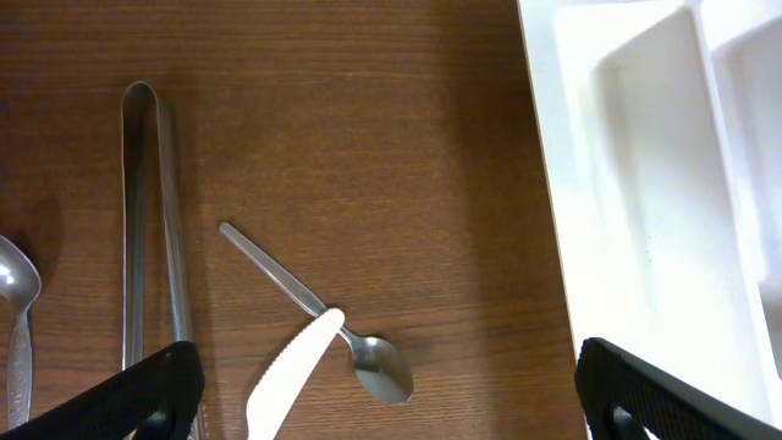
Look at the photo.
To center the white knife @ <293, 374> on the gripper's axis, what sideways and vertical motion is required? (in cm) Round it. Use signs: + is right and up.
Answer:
(-5, -10)
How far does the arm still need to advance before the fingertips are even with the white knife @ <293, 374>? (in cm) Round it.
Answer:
9
